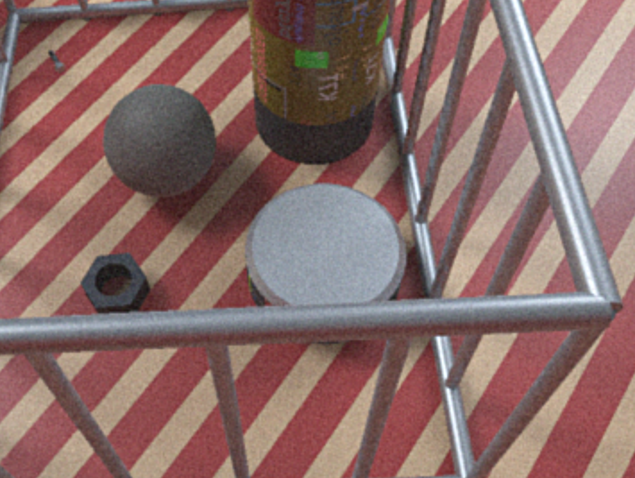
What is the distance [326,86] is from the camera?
42.7 cm

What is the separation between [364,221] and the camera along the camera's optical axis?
43.0 cm

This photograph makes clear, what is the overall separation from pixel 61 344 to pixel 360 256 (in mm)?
229

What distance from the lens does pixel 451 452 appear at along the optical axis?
400 mm

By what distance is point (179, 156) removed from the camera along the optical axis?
1.408 ft

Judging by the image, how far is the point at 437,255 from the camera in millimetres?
462

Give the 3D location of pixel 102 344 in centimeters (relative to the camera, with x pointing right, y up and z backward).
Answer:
(-5.8, -2.9, -21.1)

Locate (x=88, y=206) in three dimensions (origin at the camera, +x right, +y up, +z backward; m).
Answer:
(-0.140, 0.019, -0.470)

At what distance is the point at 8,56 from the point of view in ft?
1.694

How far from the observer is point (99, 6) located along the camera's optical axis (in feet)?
1.775

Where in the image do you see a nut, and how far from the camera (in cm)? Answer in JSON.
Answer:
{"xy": [110, 271], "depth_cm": 43.9}

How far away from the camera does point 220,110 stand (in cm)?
51.1
